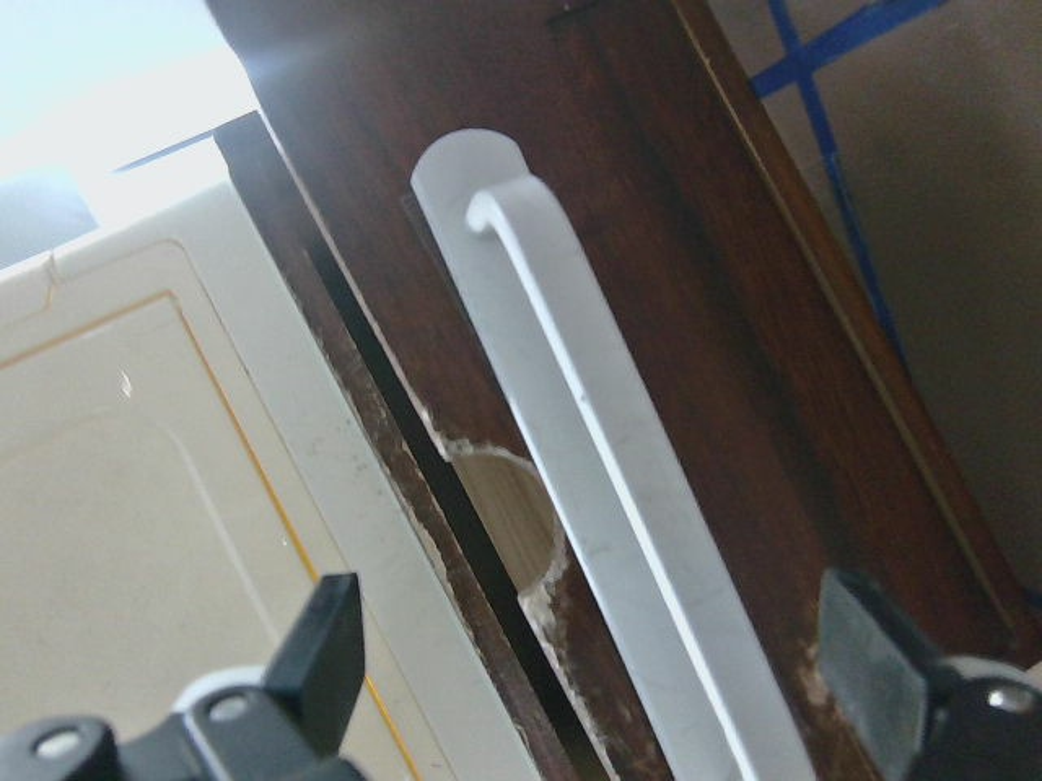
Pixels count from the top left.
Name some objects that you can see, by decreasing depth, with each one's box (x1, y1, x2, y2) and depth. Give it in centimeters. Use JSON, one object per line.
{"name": "brown wooden door", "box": [210, 0, 1040, 779], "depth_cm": 29.4}
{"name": "blue tape", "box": [752, 0, 946, 98], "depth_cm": 28.9}
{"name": "white cabinet door", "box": [0, 143, 537, 779], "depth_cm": 27.3}
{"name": "white door handle", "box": [412, 130, 814, 781], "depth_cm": 16.0}

